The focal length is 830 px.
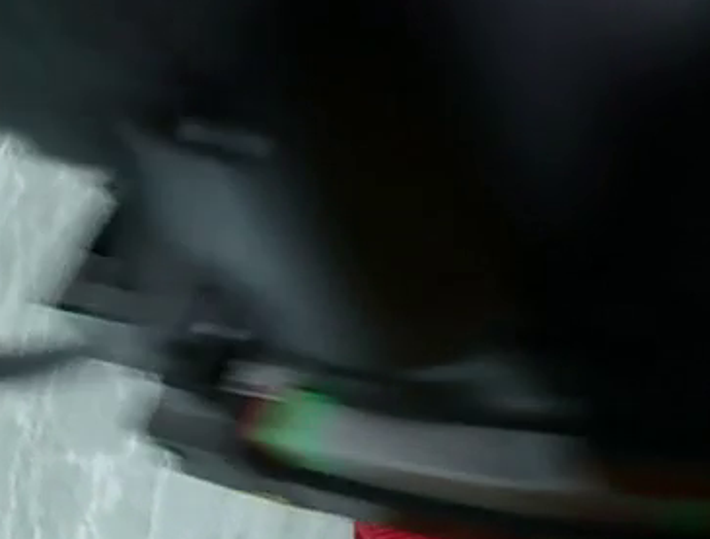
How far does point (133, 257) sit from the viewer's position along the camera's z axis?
0.09m

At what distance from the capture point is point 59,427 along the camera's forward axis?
0.485 feet

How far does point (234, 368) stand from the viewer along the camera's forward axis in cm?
7.5

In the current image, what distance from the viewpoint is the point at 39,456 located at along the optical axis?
146 millimetres

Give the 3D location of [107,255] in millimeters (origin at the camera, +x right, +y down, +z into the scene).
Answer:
(-29, -1, 94)

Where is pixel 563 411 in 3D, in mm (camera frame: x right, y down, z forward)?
(14, 10, 56)

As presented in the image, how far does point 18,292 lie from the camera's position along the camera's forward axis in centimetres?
15.2

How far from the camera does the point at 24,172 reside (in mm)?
157

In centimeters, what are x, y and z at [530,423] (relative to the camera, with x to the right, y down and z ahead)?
(1.2, 1.1, 5.8)

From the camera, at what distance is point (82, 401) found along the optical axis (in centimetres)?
15.0

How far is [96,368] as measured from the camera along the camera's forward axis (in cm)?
15.2

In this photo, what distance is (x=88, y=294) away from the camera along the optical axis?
9.2 cm
